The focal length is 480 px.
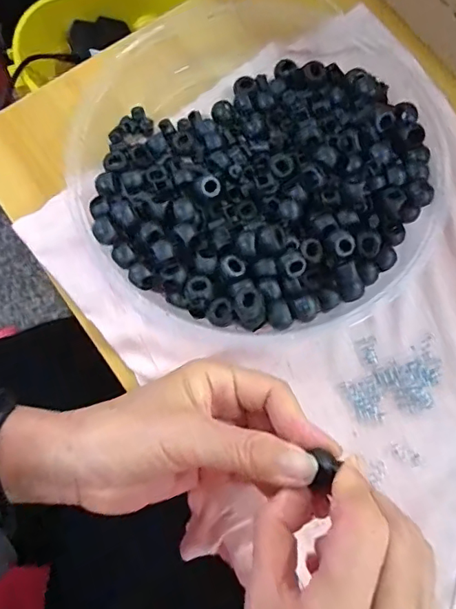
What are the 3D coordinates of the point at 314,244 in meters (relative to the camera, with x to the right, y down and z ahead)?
(0.054, -0.039, 0.294)

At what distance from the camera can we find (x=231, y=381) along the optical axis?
0.865 feet

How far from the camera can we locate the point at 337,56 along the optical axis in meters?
0.35

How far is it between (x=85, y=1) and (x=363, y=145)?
1.475 ft

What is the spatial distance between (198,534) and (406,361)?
0.518ft

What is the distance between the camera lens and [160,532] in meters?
0.43

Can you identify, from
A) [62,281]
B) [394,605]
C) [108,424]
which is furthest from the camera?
[62,281]

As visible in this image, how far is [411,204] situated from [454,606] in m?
0.22

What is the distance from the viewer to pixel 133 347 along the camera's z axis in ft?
1.00

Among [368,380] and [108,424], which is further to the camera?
[368,380]

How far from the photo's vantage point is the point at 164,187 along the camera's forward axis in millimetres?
314

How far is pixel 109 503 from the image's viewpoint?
0.846 ft

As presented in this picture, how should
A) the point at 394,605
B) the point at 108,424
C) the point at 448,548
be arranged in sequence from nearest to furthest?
1. the point at 394,605
2. the point at 108,424
3. the point at 448,548

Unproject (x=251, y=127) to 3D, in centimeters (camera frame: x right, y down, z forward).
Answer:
(1.6, -12.4, 32.1)

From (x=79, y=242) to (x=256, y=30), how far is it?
0.21 meters

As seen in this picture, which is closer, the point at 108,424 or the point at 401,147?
the point at 108,424

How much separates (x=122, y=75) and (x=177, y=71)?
1.65 inches

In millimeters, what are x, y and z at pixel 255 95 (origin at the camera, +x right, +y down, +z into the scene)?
(20, -151, 330)

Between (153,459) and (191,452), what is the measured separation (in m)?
0.02

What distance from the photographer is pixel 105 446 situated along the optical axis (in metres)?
0.24

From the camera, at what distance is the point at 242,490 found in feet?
0.94

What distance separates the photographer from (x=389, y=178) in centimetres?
29.9

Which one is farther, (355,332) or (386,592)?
(355,332)
